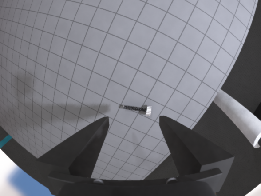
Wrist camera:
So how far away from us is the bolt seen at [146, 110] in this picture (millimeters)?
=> Around 289 millimeters
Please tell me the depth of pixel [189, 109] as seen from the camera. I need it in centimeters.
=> Around 29.0 centimeters
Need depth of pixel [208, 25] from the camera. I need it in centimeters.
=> Around 21.1 centimeters
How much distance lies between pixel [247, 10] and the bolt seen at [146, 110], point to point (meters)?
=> Around 0.373 meters
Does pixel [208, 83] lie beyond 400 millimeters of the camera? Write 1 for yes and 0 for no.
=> 0
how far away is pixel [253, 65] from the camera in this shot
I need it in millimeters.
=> Around 872 millimeters
